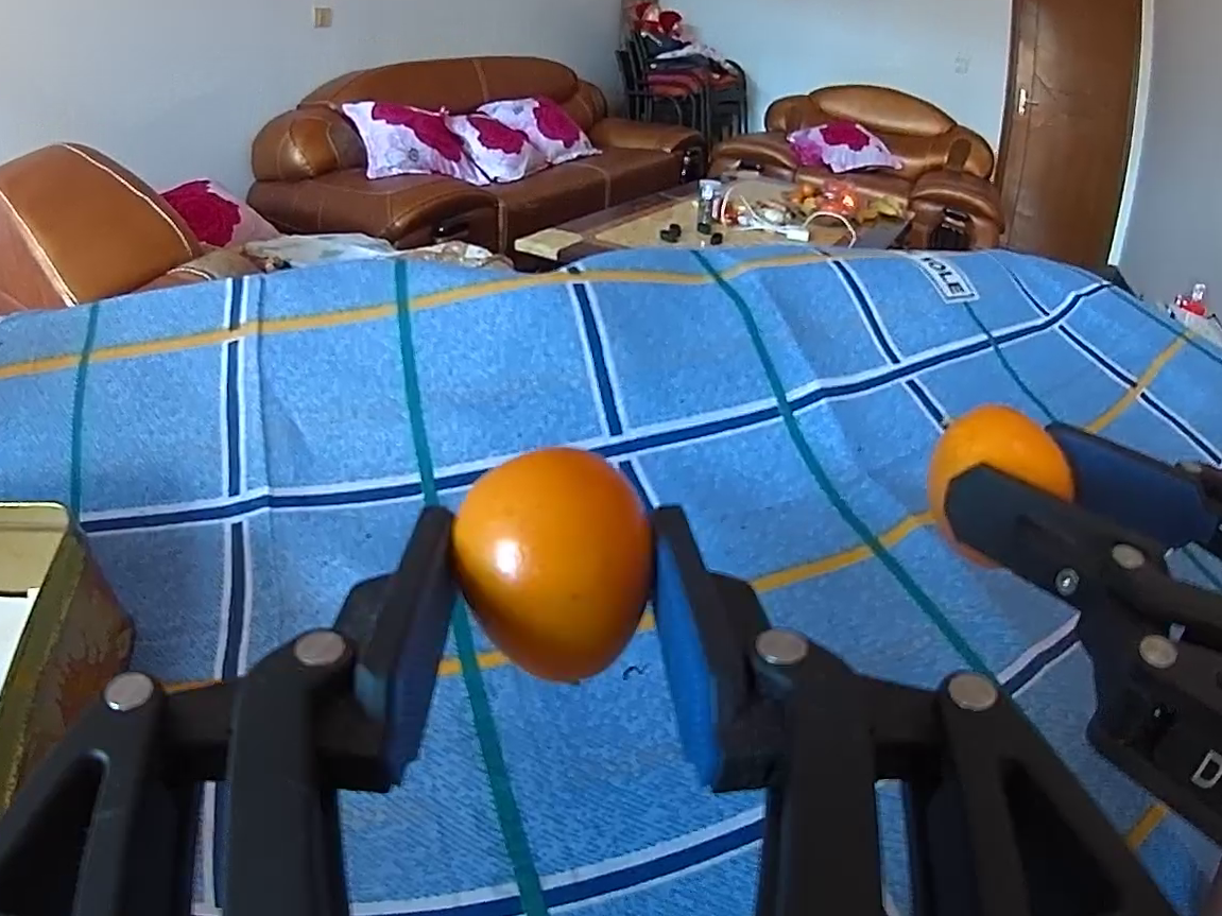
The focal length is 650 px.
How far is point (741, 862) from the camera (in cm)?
12.3
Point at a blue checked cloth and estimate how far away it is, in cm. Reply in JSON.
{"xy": [248, 443], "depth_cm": 24.1}
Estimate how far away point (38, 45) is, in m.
1.486
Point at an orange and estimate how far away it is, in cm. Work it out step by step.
Position in the image: (549, 534)
Opposite edges: (472, 607), (646, 520)
Size in the image = √((646 - 472)² + (607 - 520)²) = 195 px
True size ≈ 3.3 cm
Distance from the camera = focal length · true size / size in the image = 650 · 3.3 / 195 = 11.0 cm
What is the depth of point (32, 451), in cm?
21.8
